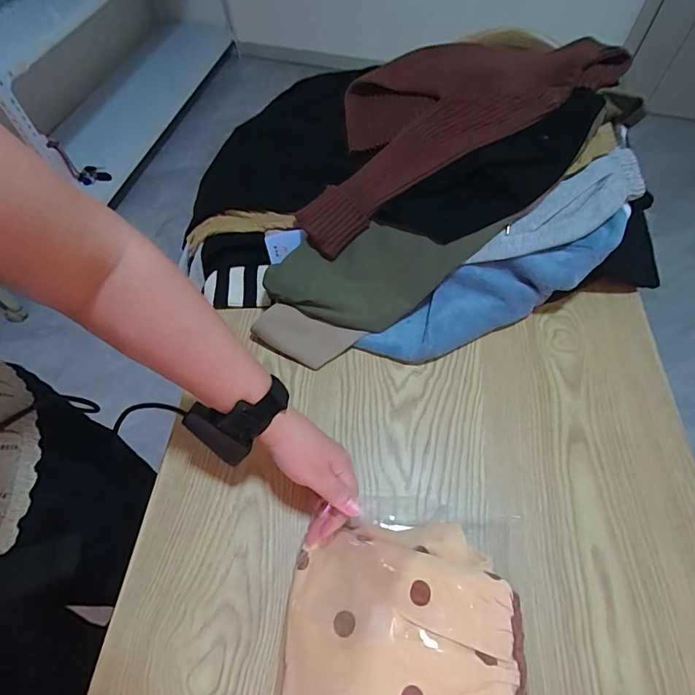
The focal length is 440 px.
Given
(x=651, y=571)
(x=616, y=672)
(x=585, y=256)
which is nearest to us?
(x=616, y=672)

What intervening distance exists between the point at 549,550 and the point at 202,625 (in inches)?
13.53

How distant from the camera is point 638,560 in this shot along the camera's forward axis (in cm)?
44.1

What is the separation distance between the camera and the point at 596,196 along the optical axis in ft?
1.86

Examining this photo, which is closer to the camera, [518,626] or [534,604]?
[518,626]

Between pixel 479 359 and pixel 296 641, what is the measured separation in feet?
1.21

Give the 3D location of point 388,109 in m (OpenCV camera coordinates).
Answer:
(0.056, -0.326, 0.600)

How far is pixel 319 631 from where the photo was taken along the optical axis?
363 millimetres

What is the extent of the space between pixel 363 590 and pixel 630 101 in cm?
64.6

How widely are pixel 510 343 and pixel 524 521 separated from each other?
22.4cm

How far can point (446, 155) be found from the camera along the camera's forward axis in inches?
22.64

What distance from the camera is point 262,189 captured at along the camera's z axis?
0.73m

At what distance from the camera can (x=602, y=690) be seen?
1.246 ft

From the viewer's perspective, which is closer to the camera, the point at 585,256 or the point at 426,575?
the point at 426,575

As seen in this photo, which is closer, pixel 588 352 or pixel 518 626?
pixel 518 626

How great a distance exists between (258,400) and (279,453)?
54 mm

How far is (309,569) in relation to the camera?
0.41m

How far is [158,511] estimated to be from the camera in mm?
462

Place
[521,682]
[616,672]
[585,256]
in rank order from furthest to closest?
1. [585,256]
2. [616,672]
3. [521,682]

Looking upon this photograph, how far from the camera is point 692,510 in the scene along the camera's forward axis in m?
0.47

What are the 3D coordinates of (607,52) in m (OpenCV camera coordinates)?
(0.346, -0.393, 0.585)

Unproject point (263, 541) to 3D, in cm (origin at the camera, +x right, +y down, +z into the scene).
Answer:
(-8.5, 19.6, 44.4)

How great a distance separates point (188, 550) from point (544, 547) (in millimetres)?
358
